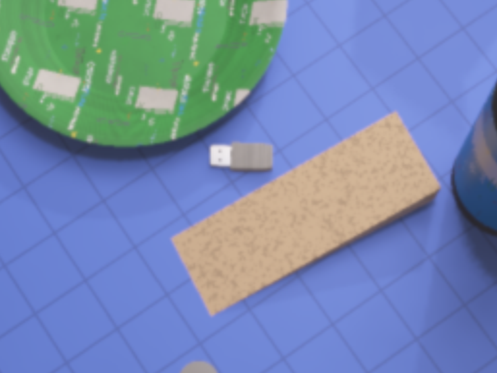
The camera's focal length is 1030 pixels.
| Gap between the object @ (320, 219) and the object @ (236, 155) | 0.008 m |
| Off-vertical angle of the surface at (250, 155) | 90° |
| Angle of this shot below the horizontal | 75° |
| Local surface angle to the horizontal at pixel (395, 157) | 9° |
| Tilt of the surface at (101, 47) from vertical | 90° |
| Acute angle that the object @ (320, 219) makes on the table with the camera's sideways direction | 28° |
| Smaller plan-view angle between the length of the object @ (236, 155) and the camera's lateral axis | 2° |
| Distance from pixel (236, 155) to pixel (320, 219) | 0.063 m |
